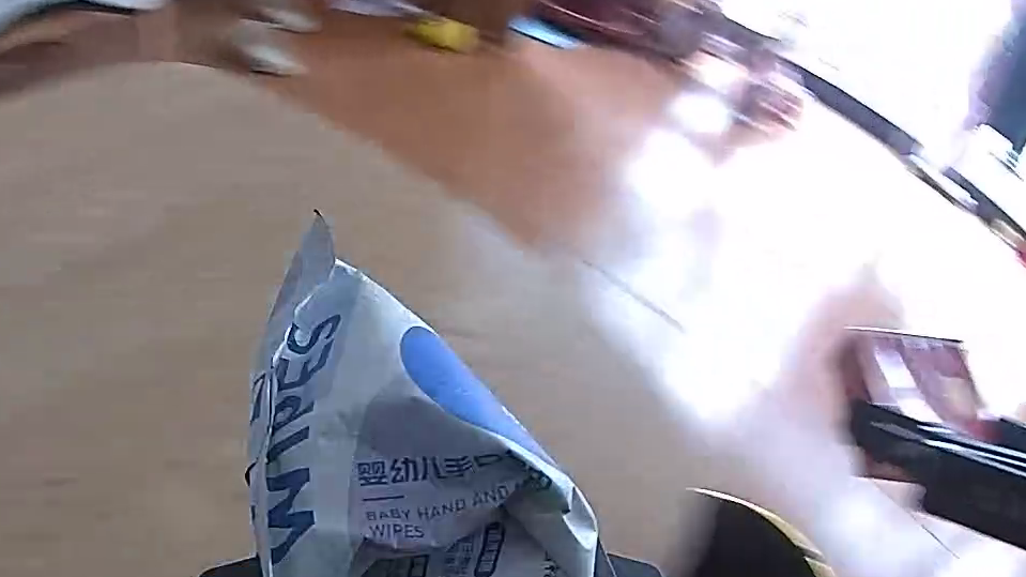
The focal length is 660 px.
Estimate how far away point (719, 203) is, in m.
1.48
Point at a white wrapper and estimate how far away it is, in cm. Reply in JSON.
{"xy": [411, 513], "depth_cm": 9.0}
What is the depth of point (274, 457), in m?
0.10
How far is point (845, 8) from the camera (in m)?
2.22
